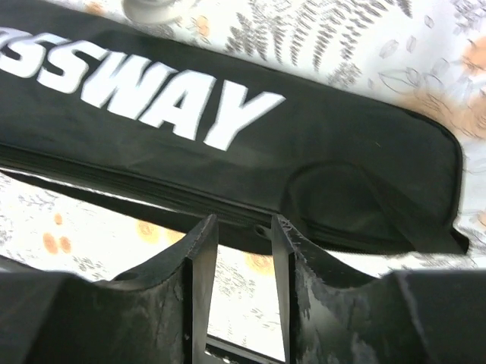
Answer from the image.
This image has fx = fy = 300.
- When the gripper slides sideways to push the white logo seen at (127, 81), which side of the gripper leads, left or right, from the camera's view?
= left
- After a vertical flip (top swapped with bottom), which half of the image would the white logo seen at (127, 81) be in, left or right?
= left
